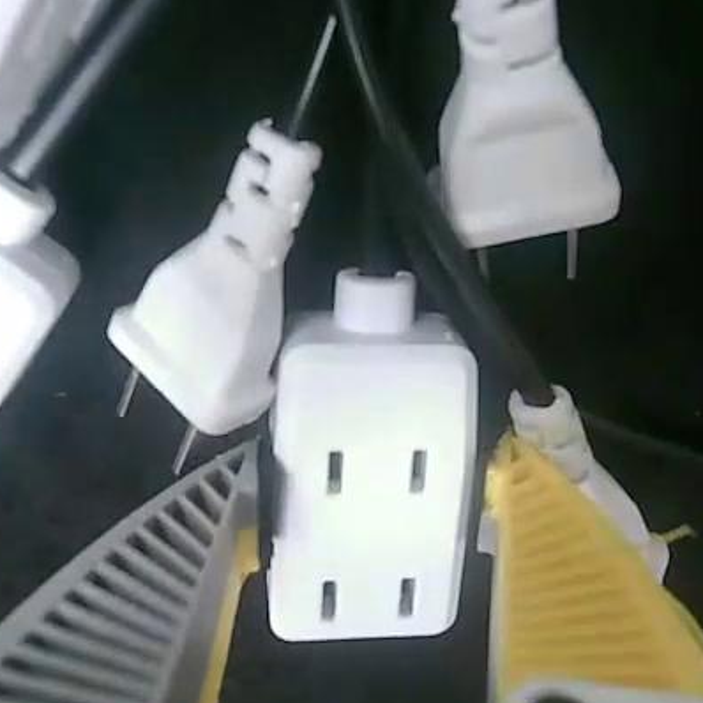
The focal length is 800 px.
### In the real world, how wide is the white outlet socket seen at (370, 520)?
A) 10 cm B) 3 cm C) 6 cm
B) 3 cm

